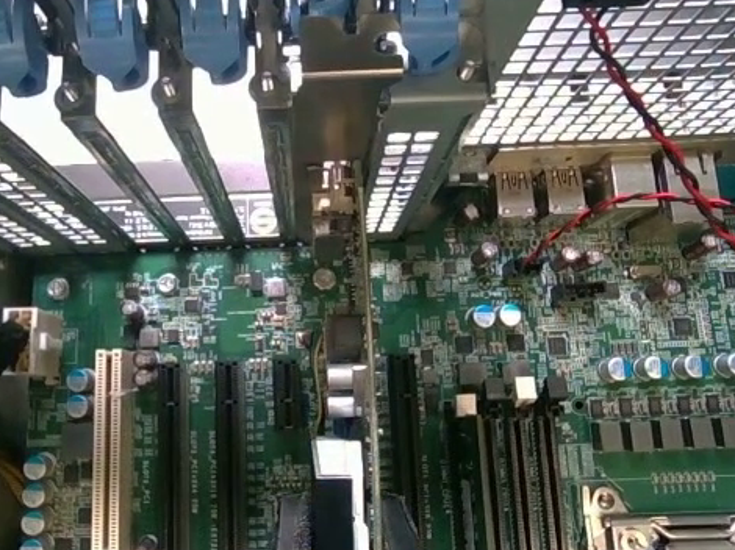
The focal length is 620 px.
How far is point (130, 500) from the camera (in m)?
0.212
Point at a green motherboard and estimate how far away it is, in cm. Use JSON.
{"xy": [668, 308], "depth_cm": 22.3}
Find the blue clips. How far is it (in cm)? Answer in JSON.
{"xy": [114, 11], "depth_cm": 11.1}
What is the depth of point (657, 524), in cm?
20.6
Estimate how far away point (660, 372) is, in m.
0.213
